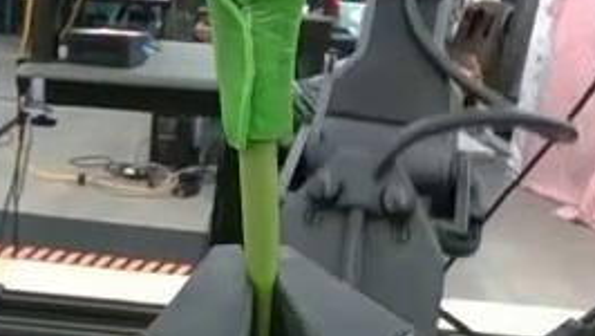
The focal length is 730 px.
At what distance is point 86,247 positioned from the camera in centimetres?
285.5

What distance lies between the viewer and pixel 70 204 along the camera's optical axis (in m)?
3.324

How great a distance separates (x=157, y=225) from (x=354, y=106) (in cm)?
297.3

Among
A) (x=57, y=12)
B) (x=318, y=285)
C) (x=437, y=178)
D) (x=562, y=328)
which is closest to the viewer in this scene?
(x=318, y=285)

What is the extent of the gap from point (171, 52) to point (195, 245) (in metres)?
1.751

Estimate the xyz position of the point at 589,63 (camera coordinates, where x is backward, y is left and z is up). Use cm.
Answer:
(-414.5, -153.9, 55.8)

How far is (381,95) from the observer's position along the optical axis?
334 mm

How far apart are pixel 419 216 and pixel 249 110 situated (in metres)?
0.201

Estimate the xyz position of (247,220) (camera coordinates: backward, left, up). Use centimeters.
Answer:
(-9.6, 0.7, -0.7)

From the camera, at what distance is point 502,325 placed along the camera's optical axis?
71.9cm

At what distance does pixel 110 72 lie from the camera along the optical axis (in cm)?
114.2

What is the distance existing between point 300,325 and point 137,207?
134.78 inches

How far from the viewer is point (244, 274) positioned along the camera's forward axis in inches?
3.71

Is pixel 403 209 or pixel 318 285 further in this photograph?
pixel 403 209

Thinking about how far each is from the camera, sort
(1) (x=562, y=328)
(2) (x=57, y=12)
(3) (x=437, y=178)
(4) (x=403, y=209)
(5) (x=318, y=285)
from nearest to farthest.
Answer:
(5) (x=318, y=285)
(4) (x=403, y=209)
(3) (x=437, y=178)
(1) (x=562, y=328)
(2) (x=57, y=12)

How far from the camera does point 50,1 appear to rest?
3.735 feet

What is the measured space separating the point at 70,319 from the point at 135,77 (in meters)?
0.593

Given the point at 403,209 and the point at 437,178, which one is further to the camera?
the point at 437,178

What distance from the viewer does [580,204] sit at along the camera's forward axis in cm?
412.7

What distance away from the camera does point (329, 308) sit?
0.084 m

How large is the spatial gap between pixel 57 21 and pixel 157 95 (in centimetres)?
21.6

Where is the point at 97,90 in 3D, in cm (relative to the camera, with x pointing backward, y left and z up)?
(-113.7, 32.4, 12.5)
